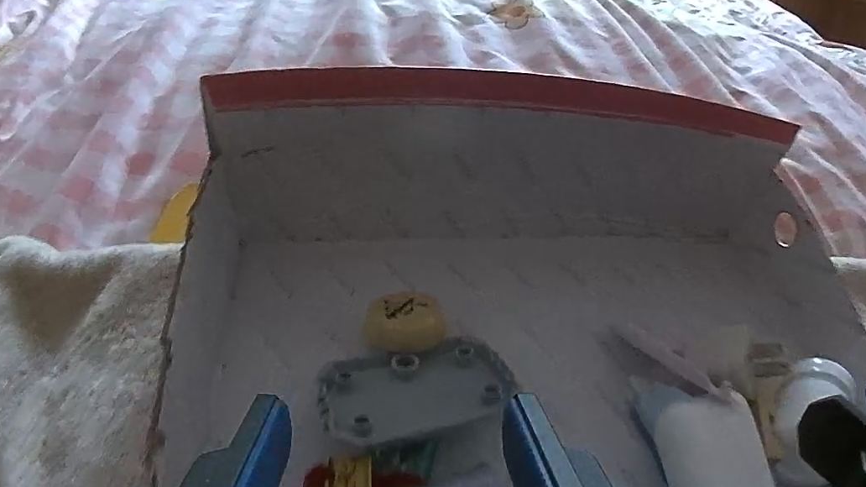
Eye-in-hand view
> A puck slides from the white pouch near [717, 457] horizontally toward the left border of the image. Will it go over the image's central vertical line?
yes
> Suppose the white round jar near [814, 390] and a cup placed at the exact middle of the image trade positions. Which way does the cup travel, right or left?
right
